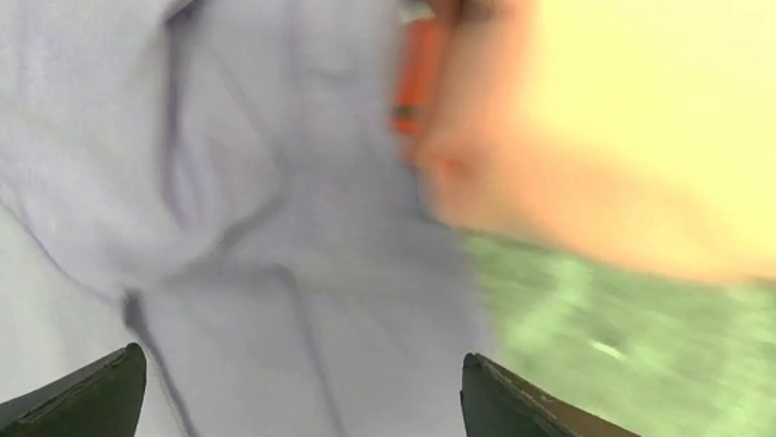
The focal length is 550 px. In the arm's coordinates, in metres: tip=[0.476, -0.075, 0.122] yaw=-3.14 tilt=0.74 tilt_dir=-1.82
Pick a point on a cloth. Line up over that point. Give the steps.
Cloth: at (110, 131)
Going straight down, the gripper lands at: (261, 299)
Offset right in the image ≈ -0.061 m
Offset up in the image ≈ 0.071 m
Image right, in the arm's axes = (cos(yaw), sin(yaw)) = (cos(-3.14), sin(-3.14)) = (-1.000, -0.002)
Image up, in the arm's axes = (-sin(yaw), cos(yaw)) = (0.002, -1.000)
Move = offset right * image right + offset up * image up = -0.061 * (-1.000, -0.002) + 0.071 * (0.002, -1.000) = (0.061, -0.071) m
New position = tip + move = (0.476, -0.075) + (0.061, -0.071) = (0.537, -0.146) m
Length of the move = sqrt(0.061^2 + (-0.071)^2) = 0.094 m
Lined up to begin with (within 0.02 m)? 0.094 >= 0.02, so no
